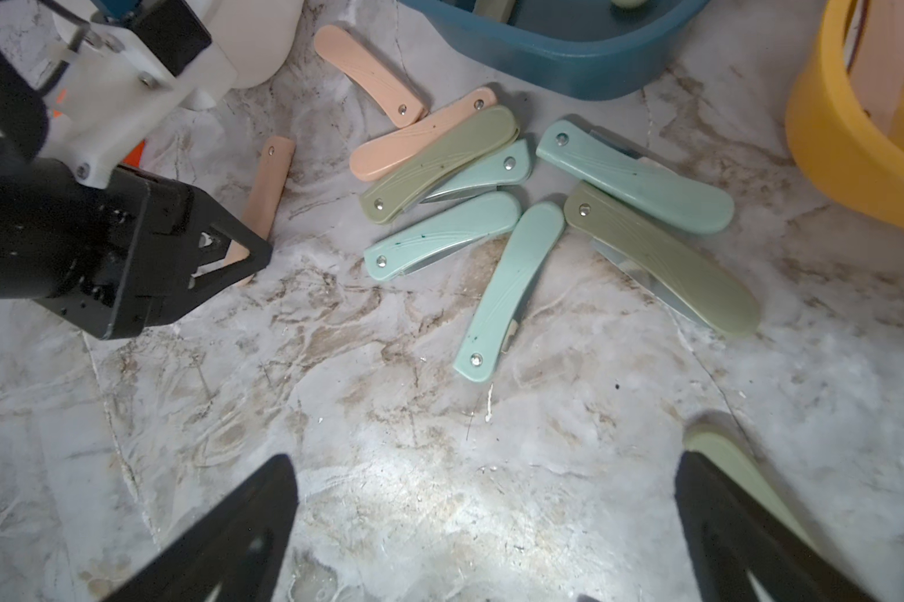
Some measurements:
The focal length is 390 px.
Q1. For this image, determine the depth of the curved knife at <487, 216>.
A1. 8.3 inches

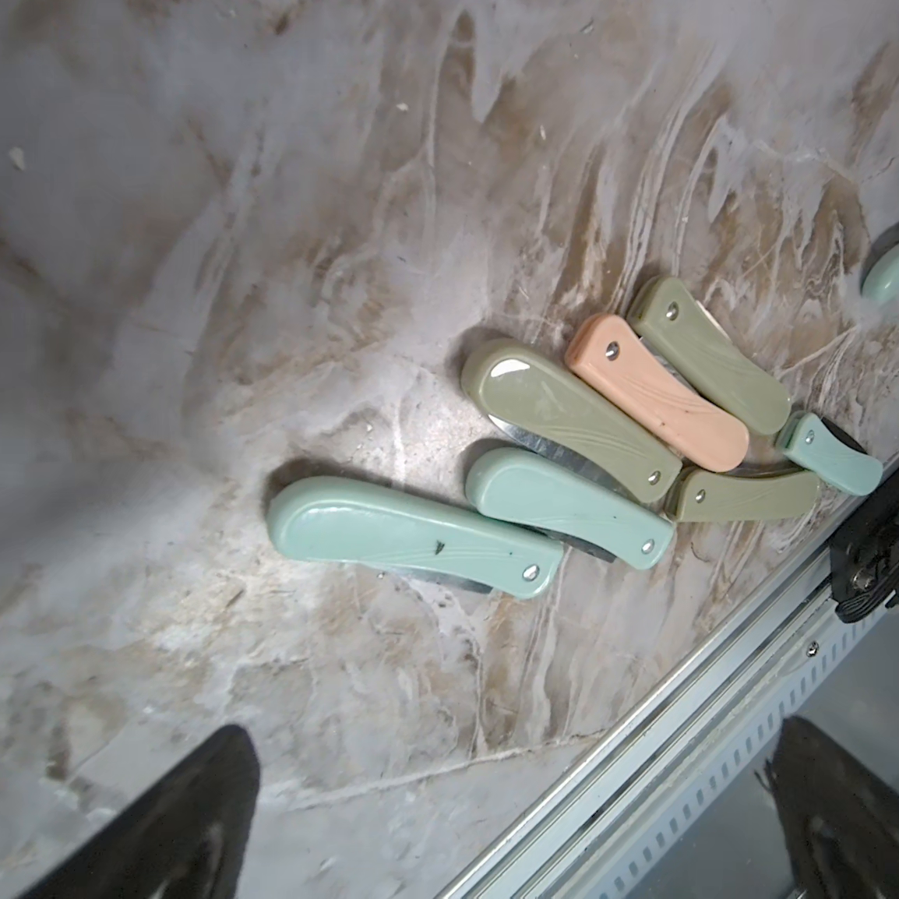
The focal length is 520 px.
Q2. For this image, determine the depth of the mint knife at <333, 517>.
A2. 5.4 inches

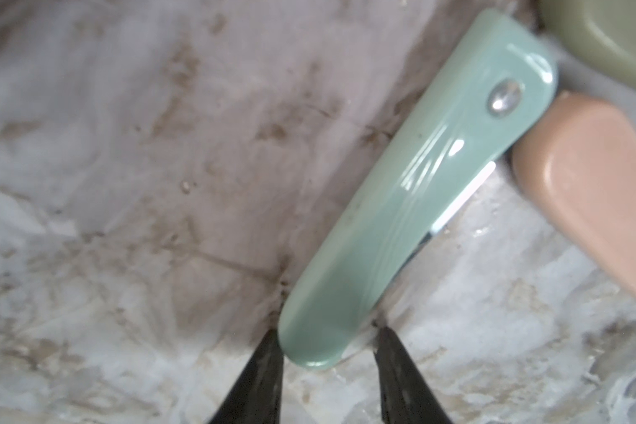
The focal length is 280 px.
Q3. For this image, determine the depth of the green knife at <487, 95>.
A3. 2.2 inches

